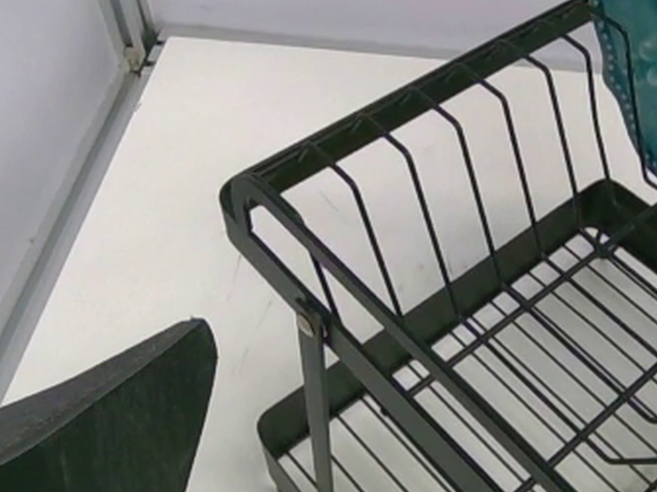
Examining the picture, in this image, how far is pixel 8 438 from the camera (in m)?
0.094

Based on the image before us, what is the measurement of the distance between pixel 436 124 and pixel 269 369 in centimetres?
25.1

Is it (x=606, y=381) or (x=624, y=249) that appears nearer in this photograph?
(x=606, y=381)

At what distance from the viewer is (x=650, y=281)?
508 mm

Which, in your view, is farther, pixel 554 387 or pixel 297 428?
pixel 554 387

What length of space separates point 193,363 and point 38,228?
20.55 inches

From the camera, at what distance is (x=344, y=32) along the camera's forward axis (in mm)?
710

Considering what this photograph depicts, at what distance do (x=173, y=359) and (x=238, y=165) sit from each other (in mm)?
486

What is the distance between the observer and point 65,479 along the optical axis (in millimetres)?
98

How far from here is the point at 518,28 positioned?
29.8 cm

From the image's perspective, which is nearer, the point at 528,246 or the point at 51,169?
the point at 528,246

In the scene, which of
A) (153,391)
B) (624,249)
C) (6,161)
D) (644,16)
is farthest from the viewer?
(6,161)

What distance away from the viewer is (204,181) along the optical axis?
60.4cm

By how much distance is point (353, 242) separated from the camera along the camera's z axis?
0.559 metres

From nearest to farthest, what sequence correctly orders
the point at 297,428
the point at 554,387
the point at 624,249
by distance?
the point at 297,428 → the point at 554,387 → the point at 624,249

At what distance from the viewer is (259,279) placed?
0.543 m

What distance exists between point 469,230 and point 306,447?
0.209 meters

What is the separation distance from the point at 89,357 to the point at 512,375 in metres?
0.269

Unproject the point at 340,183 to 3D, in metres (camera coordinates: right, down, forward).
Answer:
(0.010, -0.048, 0.592)

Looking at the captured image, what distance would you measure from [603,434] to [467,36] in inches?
15.57

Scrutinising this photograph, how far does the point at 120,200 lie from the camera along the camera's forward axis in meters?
0.598

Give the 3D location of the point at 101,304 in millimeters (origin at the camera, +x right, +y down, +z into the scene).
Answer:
(-149, 39, 541)

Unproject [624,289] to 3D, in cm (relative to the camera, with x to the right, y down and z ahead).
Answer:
(19.9, 2.9, 49.7)
